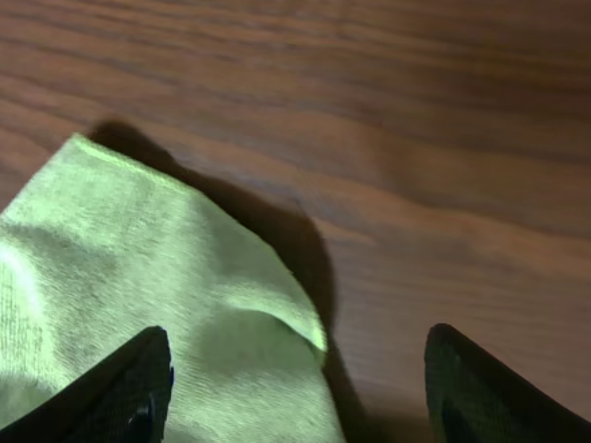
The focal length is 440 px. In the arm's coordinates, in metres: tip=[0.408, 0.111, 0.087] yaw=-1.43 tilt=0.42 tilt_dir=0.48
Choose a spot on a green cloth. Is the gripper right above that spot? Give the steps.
Green cloth: pixel (115, 255)
Where the gripper would land: (325, 272)
Error right in the image ≈ -0.093 m
Error up in the image ≈ 0.006 m
Image right, in the arm's axes = (cos(yaw), sin(yaw)) = (cos(-1.43), sin(-1.43)) = (0.140, -0.990)
Image up, in the arm's axes = (-sin(yaw), cos(yaw)) = (0.990, 0.140)
Move = error right × image right + error up × image up = -0.093 × (0.140, -0.990) + 0.006 × (0.990, 0.140) = (-0.007, 0.093) m
New position = tip + move = (0.408, 0.111) + (-0.007, 0.093) = (0.401, 0.204) m
Length of the move = √((-0.007)² + 0.093²) = 0.093 m
Lined up (within 0.02 m)? 0.093 ≥ 0.02, so no
